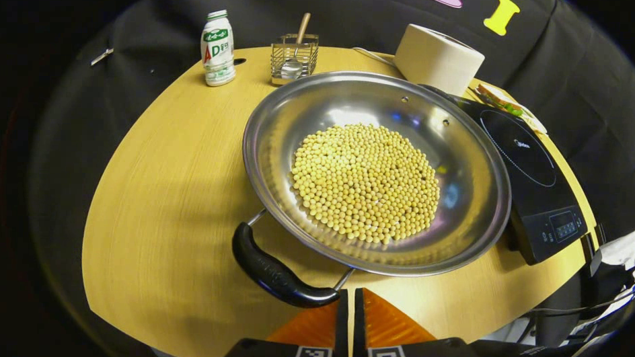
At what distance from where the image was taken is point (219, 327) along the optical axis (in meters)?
0.138

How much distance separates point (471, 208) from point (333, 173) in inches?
6.19

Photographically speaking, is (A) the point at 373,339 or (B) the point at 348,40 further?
(B) the point at 348,40

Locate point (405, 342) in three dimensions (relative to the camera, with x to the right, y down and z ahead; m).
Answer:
(0.035, 0.081, 0.061)

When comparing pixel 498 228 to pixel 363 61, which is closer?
pixel 498 228

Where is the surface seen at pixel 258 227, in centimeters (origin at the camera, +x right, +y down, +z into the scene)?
(-6.0, 5.4, 20.3)

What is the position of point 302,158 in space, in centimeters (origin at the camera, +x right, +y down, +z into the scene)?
(-1.7, -2.5, 23.4)

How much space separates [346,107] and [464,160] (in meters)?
0.170

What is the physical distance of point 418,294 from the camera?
0.537 feet

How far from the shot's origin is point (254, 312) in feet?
0.498

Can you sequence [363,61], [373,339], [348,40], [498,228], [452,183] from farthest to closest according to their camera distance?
1. [348,40]
2. [363,61]
3. [452,183]
4. [498,228]
5. [373,339]

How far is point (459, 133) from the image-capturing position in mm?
230

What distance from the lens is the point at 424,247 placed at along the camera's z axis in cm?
17.1

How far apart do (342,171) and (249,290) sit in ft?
0.550

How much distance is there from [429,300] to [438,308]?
1.6cm

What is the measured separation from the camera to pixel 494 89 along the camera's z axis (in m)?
0.423

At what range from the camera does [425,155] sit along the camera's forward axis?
0.254 m

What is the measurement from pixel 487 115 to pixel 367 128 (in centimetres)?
25.4

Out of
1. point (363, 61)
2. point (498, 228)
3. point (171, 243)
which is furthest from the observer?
point (363, 61)

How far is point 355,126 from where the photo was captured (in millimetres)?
269

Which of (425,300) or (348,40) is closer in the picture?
(425,300)

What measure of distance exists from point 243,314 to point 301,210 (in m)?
0.126

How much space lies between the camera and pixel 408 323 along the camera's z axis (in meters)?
0.076
